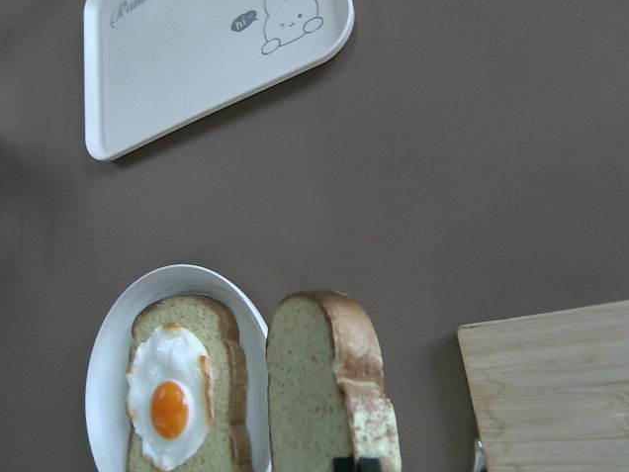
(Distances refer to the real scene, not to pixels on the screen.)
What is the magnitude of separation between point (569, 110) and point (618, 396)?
0.159m

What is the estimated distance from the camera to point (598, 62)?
263 millimetres

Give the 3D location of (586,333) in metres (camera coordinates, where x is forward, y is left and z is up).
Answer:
(0.231, -0.138, -0.050)

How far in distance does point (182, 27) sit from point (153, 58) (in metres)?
0.044

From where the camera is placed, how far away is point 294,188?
355mm

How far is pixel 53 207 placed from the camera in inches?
20.11

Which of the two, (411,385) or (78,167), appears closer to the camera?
(411,385)

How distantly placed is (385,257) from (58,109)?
447 mm

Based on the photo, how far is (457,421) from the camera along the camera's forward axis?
272 millimetres

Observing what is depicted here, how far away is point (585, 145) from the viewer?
26.0 centimetres

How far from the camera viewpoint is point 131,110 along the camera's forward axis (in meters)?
0.466

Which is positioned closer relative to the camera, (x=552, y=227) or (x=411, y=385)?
(x=552, y=227)

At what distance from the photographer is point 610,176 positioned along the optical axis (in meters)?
0.252

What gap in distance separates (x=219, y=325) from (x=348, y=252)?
4.44 inches

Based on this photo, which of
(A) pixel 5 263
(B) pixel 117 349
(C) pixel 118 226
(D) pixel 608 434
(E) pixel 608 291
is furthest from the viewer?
(A) pixel 5 263

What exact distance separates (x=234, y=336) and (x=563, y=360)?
0.222 metres

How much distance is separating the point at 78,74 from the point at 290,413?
0.515 metres

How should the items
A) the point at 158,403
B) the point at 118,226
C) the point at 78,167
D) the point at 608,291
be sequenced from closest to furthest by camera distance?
the point at 608,291 → the point at 158,403 → the point at 118,226 → the point at 78,167

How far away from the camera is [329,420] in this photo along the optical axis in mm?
138

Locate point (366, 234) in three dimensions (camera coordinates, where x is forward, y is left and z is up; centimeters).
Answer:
(32.0, -3.6, 0.1)

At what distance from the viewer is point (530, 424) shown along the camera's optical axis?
0.235 m

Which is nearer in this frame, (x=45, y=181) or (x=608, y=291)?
(x=608, y=291)

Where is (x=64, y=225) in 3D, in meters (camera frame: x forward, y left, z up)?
(0.495, 0.270, 0.012)
